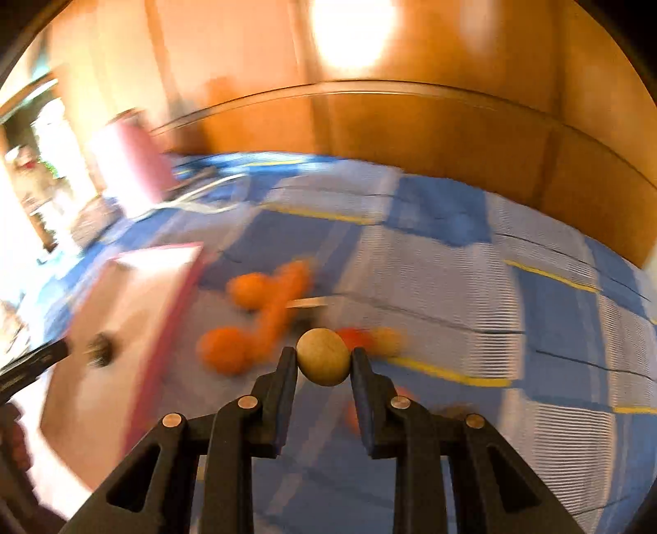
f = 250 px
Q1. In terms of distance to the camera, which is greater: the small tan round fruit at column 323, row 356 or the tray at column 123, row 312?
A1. The tray is more distant.

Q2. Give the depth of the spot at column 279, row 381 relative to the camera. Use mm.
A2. 90 millimeters from the camera.

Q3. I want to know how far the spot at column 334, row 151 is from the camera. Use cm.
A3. Looks like 41.1 centimeters.

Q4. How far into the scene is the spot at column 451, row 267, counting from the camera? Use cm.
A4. Maybe 24.4 centimeters.

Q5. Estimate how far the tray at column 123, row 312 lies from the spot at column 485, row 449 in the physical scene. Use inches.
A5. They're about 14.4 inches apart.

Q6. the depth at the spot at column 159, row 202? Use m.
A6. Approximately 0.433 meters.

